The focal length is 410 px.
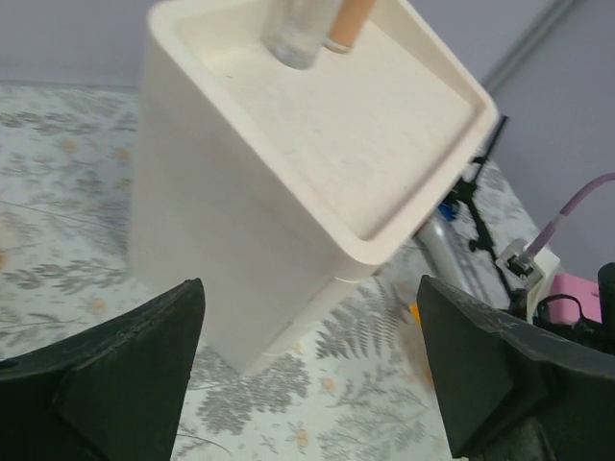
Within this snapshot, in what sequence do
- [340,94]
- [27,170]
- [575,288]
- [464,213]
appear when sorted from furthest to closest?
[464,213], [575,288], [27,170], [340,94]

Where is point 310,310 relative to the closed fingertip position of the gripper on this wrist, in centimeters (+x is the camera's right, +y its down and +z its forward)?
(0.1, 3.4, 13.3)

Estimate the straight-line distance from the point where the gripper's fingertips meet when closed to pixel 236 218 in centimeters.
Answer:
13.3

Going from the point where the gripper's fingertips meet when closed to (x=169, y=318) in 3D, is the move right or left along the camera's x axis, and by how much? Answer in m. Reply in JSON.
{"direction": "left", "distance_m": 0.038}

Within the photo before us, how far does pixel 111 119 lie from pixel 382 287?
41.1cm

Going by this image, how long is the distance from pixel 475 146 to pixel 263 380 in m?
0.303

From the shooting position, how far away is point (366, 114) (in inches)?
12.58

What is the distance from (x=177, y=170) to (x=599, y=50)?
2.525 feet

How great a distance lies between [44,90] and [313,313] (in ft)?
1.507

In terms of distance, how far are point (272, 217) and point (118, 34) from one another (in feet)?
1.344

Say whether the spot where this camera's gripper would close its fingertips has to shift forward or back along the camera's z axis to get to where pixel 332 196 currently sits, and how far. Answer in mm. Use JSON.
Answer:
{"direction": "forward", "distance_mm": 110}

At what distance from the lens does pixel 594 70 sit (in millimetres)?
707

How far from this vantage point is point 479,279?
0.620 meters

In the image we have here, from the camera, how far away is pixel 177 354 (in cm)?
11.6

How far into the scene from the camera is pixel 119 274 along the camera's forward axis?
42.8 cm

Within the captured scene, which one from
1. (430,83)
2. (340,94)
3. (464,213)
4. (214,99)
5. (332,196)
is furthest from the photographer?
(464,213)

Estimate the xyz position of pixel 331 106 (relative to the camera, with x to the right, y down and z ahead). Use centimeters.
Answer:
(1.8, -9.3, 30.9)

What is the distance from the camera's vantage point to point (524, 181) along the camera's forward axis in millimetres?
844

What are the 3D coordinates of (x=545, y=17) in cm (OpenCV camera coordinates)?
(43.9, -39.3, 74.8)

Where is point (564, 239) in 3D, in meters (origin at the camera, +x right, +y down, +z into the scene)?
(0.502, 0.018, 0.789)

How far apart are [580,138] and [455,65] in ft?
1.652

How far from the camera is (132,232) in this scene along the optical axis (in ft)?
1.259

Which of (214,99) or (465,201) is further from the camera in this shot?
(465,201)

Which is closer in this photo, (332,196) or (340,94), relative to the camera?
(332,196)

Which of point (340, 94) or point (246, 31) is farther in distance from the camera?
point (340, 94)

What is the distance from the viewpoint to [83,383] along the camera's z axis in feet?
0.230

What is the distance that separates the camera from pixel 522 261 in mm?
382
